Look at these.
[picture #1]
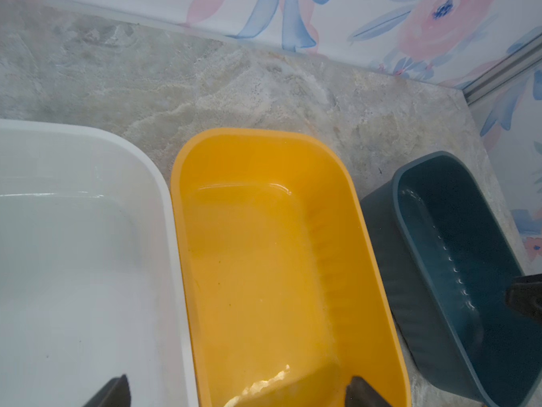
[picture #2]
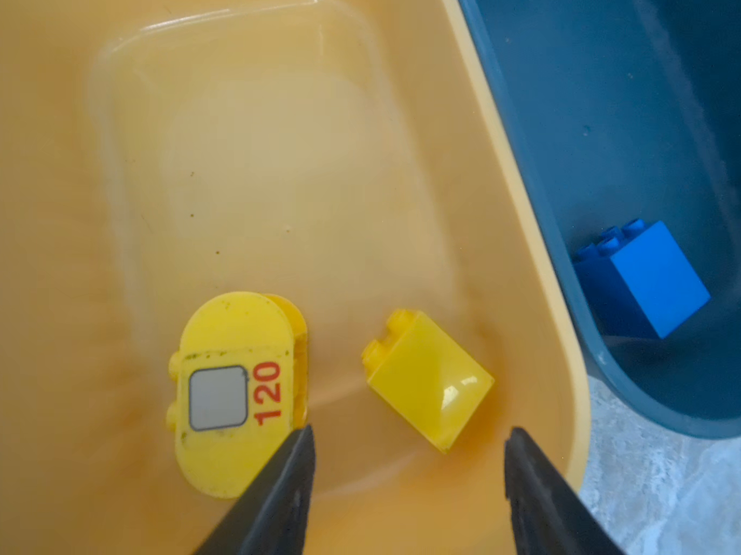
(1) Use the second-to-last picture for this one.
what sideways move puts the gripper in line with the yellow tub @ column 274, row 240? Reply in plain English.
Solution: The off-center distance of the yellow tub @ column 274, row 240 from the gripper centerline is 3.9 cm right.
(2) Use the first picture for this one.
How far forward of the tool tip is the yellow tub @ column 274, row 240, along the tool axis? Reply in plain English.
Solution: The remaining forward travel before the fingers are even with the yellow tub @ column 274, row 240 is 17.8 cm.
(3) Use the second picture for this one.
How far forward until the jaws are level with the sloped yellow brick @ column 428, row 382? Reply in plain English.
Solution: Only counting the approach direction, the sloped yellow brick @ column 428, row 382 is forward of the fingertip plane by 3.7 cm.
